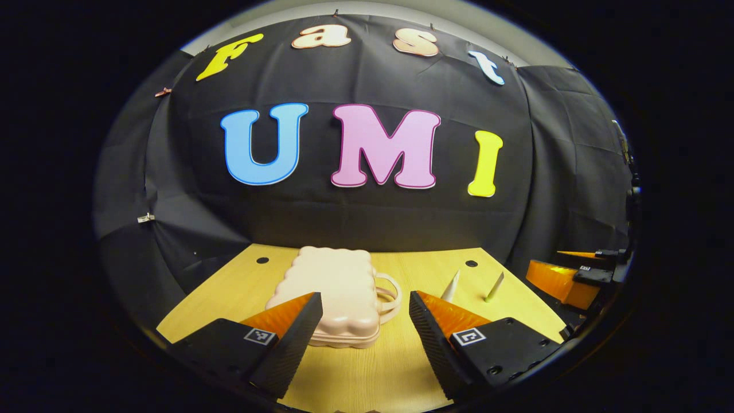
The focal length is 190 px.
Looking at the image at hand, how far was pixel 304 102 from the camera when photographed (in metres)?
0.49

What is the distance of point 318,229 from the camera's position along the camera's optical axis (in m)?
0.67

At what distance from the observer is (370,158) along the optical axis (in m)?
0.57

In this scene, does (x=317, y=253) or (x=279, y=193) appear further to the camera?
(x=279, y=193)

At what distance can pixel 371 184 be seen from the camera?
2.009 feet

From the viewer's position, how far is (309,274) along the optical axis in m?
0.39

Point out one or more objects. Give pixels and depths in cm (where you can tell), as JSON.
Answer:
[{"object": "table", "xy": [355, 378]}, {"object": "suitcase", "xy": [335, 287], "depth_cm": 35.2}]

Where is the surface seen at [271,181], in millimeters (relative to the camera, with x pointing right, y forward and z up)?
(-326, 564, 108)

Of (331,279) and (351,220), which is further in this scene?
(351,220)

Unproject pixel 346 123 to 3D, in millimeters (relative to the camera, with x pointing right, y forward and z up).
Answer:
(-63, 523, 311)

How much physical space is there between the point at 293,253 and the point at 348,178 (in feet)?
1.42

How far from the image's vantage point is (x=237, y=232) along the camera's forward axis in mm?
668

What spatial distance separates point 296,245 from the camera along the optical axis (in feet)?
2.31

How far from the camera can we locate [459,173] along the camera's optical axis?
0.62 meters

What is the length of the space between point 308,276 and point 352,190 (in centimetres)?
35.2

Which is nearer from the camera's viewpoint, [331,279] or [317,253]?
[331,279]

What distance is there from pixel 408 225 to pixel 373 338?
0.49m

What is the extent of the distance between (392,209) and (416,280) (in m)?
0.30
